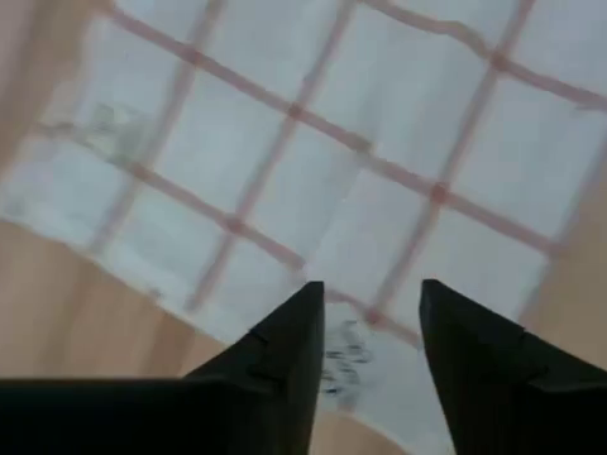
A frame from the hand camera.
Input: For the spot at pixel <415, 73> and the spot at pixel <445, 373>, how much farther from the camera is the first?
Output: I'd say 115 mm.
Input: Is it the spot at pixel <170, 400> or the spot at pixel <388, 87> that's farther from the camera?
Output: The spot at pixel <388, 87> is deeper.
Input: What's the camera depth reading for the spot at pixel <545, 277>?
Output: Around 190 mm.
